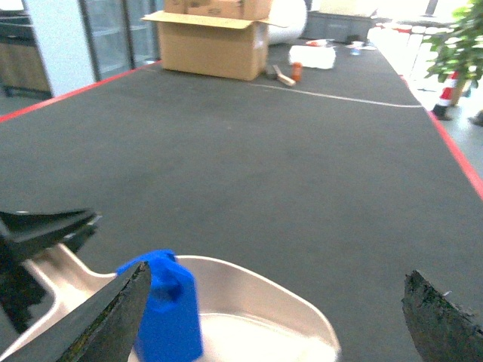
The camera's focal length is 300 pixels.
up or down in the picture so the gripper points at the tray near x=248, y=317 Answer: The gripper should go down.
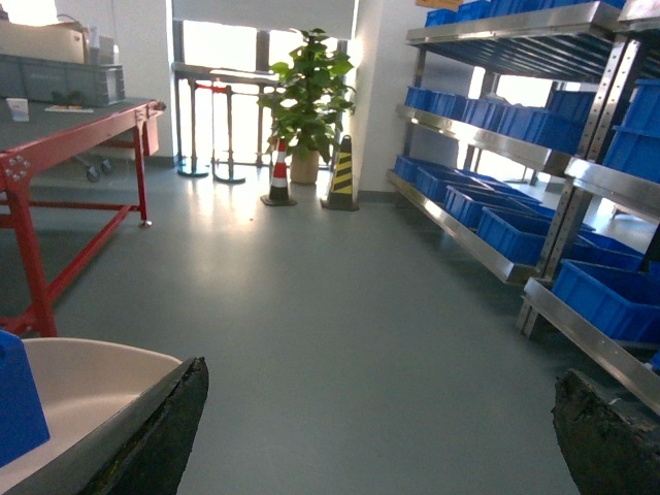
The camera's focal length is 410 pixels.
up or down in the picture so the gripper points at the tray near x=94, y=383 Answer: The gripper should go down.
